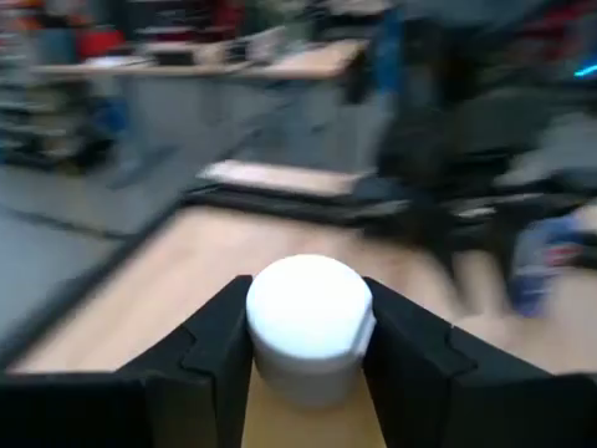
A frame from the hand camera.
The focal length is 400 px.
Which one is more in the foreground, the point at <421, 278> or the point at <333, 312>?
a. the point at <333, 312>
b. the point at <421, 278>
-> a.
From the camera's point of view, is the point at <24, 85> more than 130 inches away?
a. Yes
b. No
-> b.
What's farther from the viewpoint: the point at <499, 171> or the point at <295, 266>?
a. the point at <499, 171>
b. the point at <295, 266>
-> a.
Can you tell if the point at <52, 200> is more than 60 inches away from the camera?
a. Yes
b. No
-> a.
